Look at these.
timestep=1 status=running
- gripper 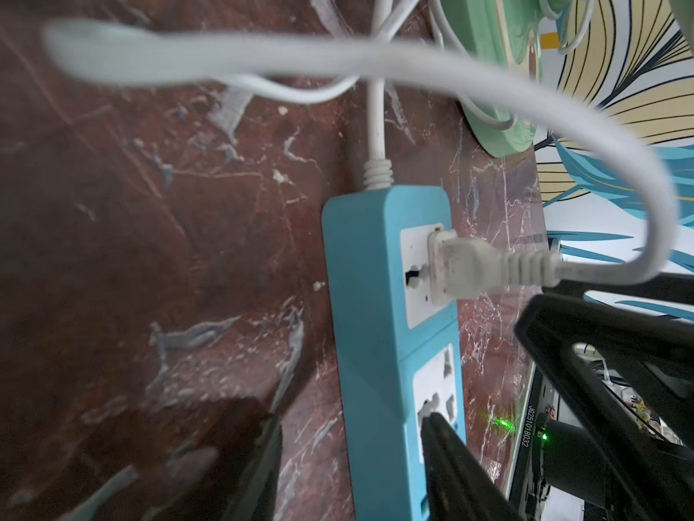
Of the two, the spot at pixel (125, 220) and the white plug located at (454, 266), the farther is the white plug located at (454, 266).
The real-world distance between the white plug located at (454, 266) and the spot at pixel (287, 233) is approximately 6 cm.
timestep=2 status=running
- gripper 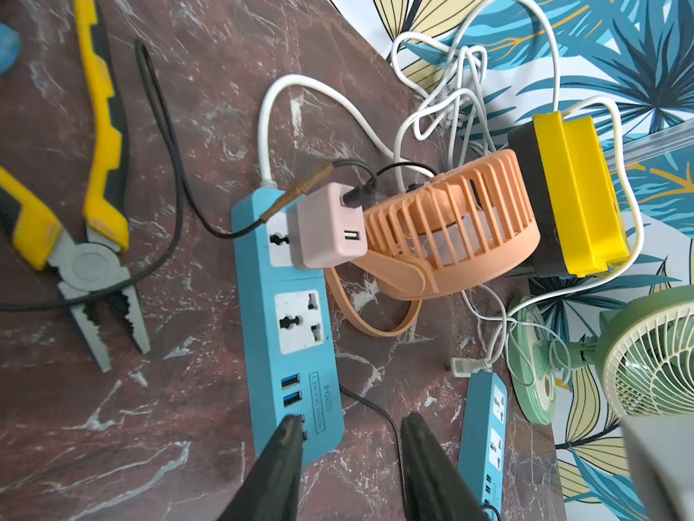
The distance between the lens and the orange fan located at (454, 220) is 19 cm.
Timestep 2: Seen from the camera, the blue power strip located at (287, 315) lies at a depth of 18 cm.
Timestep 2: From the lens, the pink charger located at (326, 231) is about 16 cm away.
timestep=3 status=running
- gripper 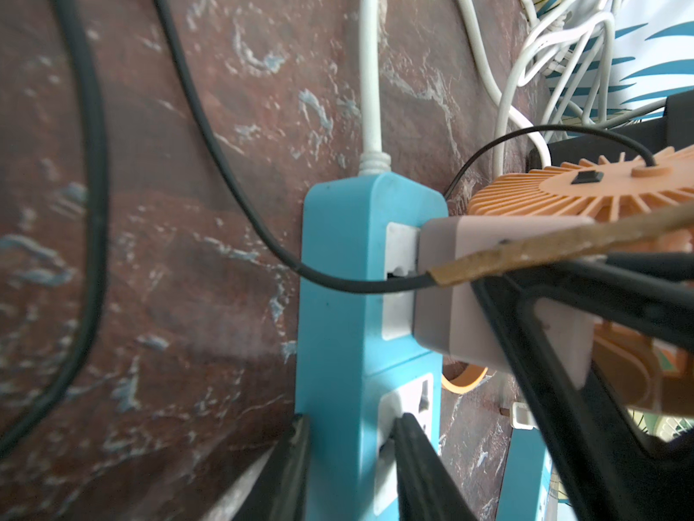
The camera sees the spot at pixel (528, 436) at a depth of 30 cm.
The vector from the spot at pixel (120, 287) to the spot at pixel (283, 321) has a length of 5 cm.
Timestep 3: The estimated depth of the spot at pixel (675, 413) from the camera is 9 cm.
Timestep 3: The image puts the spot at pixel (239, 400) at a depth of 9 cm.
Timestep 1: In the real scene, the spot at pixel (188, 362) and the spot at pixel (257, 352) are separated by 2 cm, point to point.
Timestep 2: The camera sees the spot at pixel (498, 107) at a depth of 52 cm.
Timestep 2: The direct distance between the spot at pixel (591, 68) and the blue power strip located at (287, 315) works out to 59 cm.
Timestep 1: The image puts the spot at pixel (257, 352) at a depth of 10 cm.
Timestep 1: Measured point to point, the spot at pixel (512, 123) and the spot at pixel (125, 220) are 25 cm apart.
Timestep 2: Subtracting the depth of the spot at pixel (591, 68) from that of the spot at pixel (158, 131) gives -28 cm.
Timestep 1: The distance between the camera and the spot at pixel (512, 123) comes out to 22 cm.
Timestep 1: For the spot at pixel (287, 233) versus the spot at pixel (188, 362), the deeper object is the spot at pixel (287, 233).
